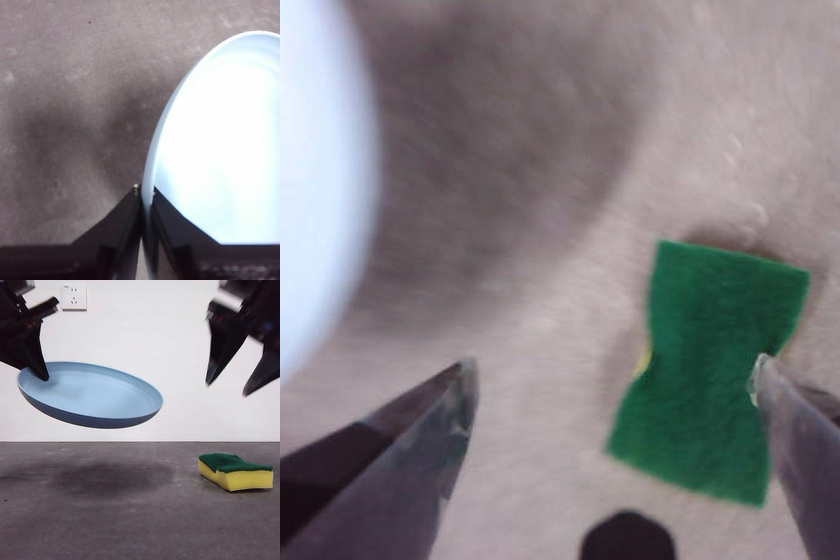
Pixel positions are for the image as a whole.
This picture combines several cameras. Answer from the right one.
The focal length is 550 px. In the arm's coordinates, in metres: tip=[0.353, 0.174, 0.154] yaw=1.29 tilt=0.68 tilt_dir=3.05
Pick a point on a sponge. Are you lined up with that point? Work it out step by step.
Sponge: pixel (709, 367)
Where the gripper would land if lowered vertically: (653, 398)
Gap right in the picture ~ 0.024 m
Gap up in the picture ~ 0.013 m
Picture right, in the arm's axes = (cos(yaw), sin(yaw)) = (cos(1.29), sin(1.29)) = (0.277, 0.961)
Picture up, in the arm's axes = (-sin(yaw), cos(yaw)) = (-0.961, 0.277)
Move = gap right * picture right + gap up * picture up = 0.024 * (0.277, 0.961) + 0.013 * (-0.961, 0.277) = (-0.006, 0.027) m
Goal = tip + move = (0.353, 0.174) + (-0.006, 0.027) = (0.347, 0.201) m
Length of the move = sqrt((-0.006)**2 + 0.027**2) = 0.028 m
Lined up (within 0.02 m)? 0.028 >= 0.02, so no
